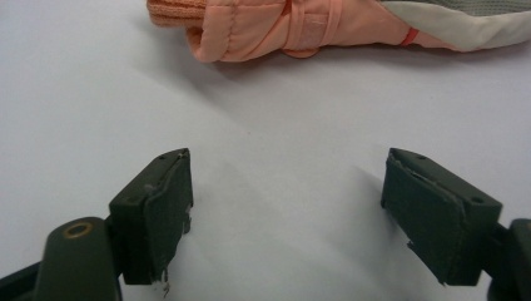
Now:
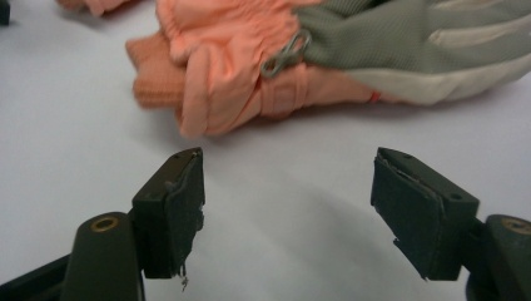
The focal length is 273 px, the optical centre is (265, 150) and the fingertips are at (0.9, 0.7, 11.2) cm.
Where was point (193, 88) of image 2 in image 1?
out of view
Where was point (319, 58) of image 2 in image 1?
out of view
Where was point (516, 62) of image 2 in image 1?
out of view
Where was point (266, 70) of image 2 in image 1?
out of view
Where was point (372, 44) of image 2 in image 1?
out of view
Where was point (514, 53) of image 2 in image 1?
out of view
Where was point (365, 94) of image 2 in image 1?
[400, 31]
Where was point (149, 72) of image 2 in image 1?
out of view
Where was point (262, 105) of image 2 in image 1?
[289, 33]
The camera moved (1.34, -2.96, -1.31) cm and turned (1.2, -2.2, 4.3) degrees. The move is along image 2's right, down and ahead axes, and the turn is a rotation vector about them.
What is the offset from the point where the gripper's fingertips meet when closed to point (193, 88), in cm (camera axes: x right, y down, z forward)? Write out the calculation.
Same point in image 1: out of view, so can't triangulate
Estimated depth ~ 12.1 cm
Right of the camera = (x - centre x) * depth / focal length = (193 - 265) * 12.1 / 273 = -3.2 cm
Down from the camera = (y - centre y) * depth / focal length = (88 - 150) * 12.1 / 273 = -2.7 cm
From the fingertips = (right, down, depth) - fingertips = (-3.2, -2.7, 12.1) - (0.9, 0.7, 11.2) = (-4.1, -3.4, 0.9) cm
Between the fingers? no
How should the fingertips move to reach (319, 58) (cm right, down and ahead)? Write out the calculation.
Same point in image 1: out of view, so can't triangulate
Estimated depth ~ 12.7 cm
Right of the camera = (x - centre x) * depth / focal length = (319 - 265) * 12.7 / 273 = 2.5 cm
Down from the camera = (y - centre y) * depth / focal length = (58 - 150) * 12.7 / 273 = -4.3 cm
From the fingertips = (right, down, depth) - fingertips = (2.5, -4.3, 12.7) - (0.9, 0.7, 11.2) = (1.6, -5.0, 1.5) cm
Between the fingers? no
